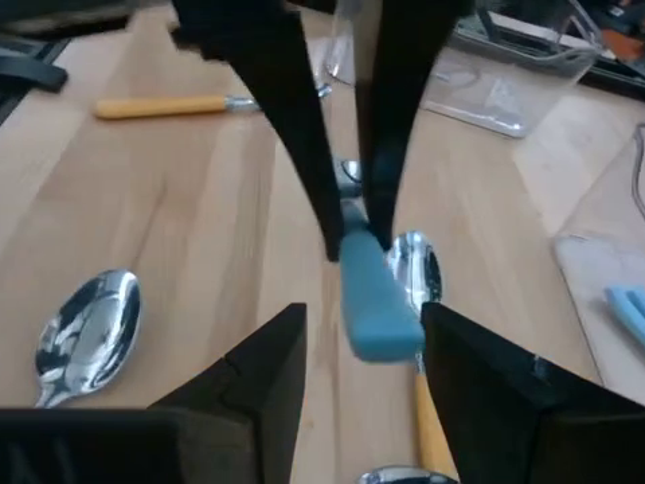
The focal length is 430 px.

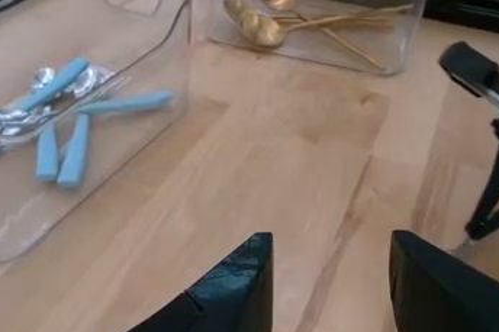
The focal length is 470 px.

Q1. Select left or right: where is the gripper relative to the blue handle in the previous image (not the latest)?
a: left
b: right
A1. a: left

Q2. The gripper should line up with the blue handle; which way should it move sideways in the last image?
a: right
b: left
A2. b: left

